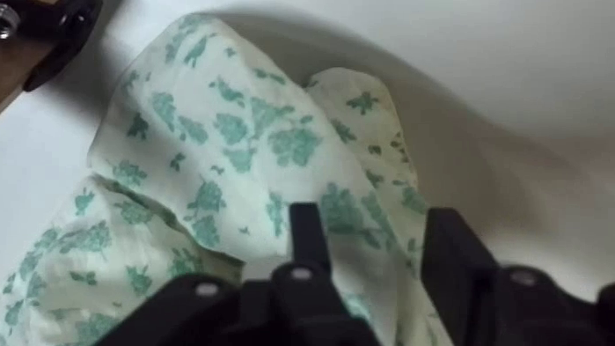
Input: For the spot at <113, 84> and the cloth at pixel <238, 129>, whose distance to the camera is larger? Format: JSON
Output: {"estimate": "spot at <113, 84>"}
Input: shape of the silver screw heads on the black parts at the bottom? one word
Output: Round
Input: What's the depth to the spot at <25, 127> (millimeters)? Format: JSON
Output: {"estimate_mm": 263}
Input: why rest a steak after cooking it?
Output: So it keeps its juices
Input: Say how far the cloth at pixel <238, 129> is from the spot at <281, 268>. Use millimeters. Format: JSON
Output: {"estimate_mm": 101}
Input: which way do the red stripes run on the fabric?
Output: The fabric has a green floral print, not red stripes.
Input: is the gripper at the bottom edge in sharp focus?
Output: No, it's blurry
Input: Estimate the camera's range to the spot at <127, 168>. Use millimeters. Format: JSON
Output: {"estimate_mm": 259}
